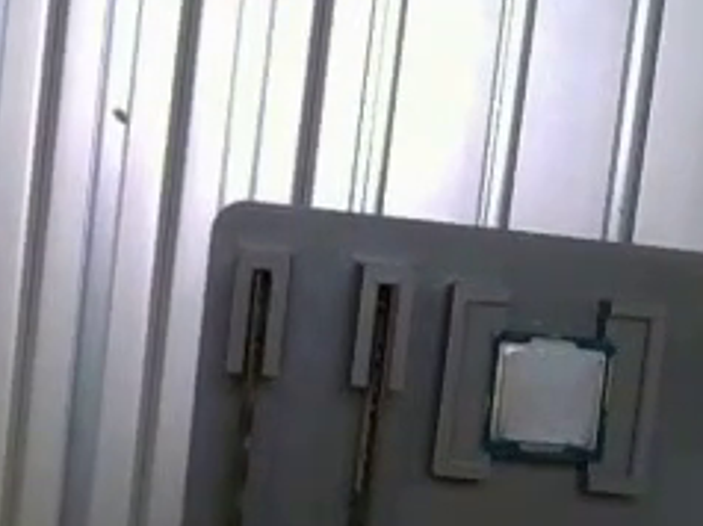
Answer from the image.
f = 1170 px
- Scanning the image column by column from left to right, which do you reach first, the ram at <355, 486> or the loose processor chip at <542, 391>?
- the ram
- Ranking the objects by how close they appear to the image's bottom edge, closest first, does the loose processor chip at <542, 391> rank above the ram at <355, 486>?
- no
